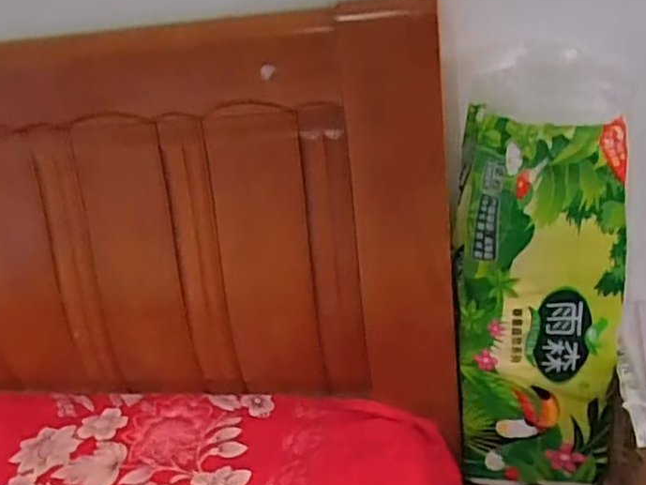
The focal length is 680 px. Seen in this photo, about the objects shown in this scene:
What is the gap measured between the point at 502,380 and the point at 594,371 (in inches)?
4.58

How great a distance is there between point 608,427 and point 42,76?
903mm

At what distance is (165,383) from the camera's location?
1.00 meters

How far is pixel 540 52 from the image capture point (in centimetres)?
75.6

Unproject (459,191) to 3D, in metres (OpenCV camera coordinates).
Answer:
(0.177, -0.065, 0.880)

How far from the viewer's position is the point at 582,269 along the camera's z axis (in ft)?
2.61

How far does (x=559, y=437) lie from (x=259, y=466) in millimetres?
407

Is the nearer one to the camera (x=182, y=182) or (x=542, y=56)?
(x=542, y=56)

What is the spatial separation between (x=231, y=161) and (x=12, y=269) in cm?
37.1

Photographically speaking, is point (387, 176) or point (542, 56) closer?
point (542, 56)

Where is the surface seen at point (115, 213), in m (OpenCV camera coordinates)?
(-0.278, -0.039, 0.922)

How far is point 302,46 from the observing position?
820 mm

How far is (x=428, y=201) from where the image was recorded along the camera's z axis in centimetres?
88.0

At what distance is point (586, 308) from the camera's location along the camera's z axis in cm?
82.5

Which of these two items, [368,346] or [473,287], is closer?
[473,287]

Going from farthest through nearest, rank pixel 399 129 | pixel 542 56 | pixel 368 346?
pixel 368 346, pixel 399 129, pixel 542 56

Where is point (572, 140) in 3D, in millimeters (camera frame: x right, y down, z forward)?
(262, -107, 714)

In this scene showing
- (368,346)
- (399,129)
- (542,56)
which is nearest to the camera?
(542,56)

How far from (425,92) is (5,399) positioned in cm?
76.5

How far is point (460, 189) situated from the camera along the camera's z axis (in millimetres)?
877

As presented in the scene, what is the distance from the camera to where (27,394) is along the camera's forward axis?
1.05 m

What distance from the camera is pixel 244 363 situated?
0.99 m

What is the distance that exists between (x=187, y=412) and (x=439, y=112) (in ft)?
1.84
